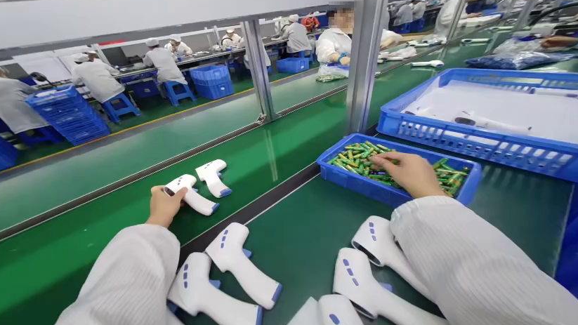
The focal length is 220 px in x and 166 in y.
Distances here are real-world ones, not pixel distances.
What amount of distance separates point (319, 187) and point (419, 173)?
0.213 metres

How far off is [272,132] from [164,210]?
57.3 cm

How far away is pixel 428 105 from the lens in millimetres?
806

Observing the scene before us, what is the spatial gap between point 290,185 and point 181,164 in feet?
1.048

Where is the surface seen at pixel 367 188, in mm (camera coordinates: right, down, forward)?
(150, 64, 493)

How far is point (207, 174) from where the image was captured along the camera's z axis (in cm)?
56.7

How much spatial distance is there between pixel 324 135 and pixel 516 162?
17.87 inches

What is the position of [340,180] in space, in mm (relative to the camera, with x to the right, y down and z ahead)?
(108, 48, 526)

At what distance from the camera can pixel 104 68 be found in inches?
92.23

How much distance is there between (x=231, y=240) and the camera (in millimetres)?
407

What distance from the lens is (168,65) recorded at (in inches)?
114.88

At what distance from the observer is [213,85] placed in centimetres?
324.5

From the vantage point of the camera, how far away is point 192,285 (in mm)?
349

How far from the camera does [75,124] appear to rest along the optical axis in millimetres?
2455

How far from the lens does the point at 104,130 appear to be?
2822 mm

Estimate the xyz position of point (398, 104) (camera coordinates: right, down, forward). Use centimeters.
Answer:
(35.2, -25.5, 76.7)

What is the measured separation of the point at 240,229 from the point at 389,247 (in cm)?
23.9
